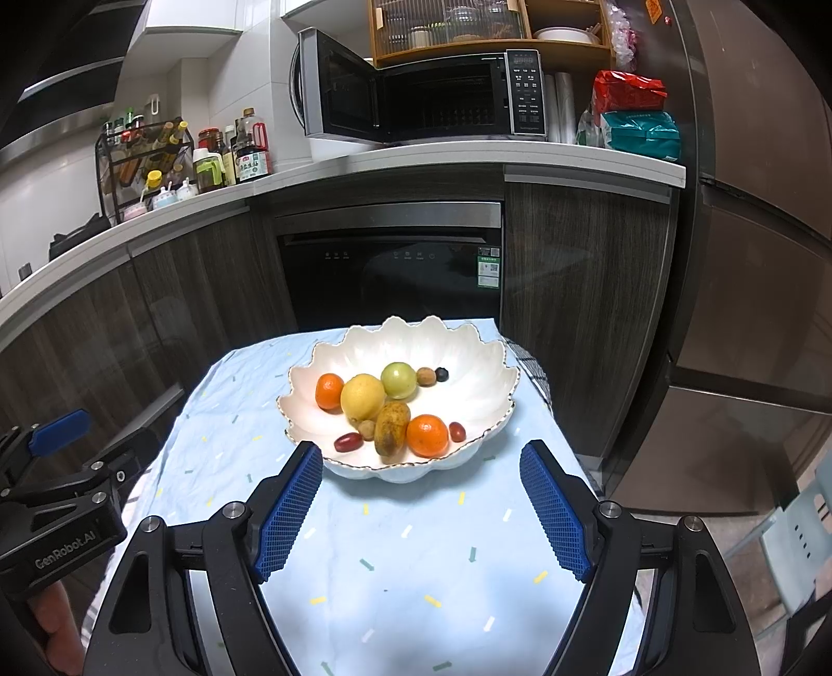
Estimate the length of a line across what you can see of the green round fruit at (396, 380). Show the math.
Actual size: about 4.5 cm
Edge pixels: (381, 380), (416, 380)
Size in pixels = 416 - 381 = 35 px
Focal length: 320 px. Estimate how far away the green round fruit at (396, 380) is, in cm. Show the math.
Depth = focal length * actual size / size in pixels = 320 * 4.5 / 35 = 41.1 cm
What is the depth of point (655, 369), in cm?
52.5
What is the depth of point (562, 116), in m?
0.671
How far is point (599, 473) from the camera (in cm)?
77.4
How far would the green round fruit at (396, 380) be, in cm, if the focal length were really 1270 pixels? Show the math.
Depth = focal length * actual size / size in pixels = 1270 * 4.5 / 35 = 163.3 cm
